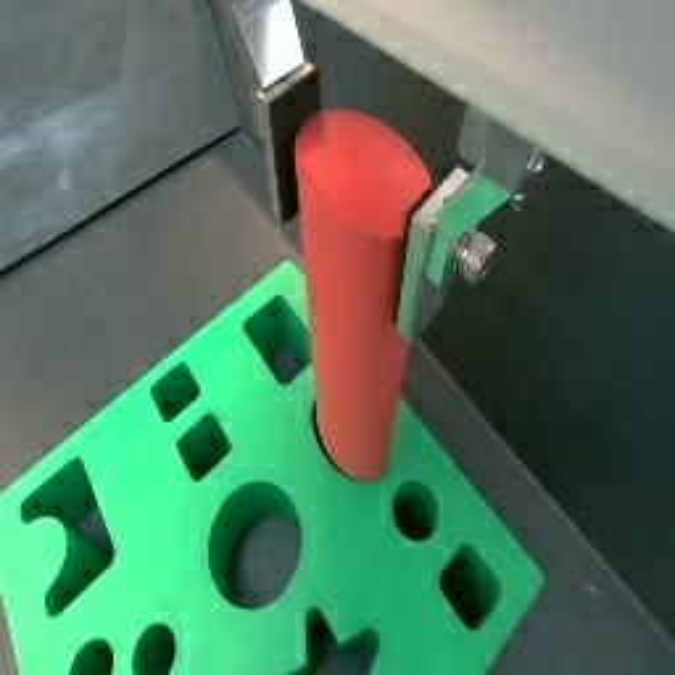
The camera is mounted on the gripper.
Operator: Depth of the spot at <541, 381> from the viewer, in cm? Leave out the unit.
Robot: 26.4
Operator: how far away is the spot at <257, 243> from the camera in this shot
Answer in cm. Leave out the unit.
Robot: 39.4
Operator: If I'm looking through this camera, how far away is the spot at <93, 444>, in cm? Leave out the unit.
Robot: 25.7
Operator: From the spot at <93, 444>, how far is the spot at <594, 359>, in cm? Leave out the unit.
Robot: 30.4
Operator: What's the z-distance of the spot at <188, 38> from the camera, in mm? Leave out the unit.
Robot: 448
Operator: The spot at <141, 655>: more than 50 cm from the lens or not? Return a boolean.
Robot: false
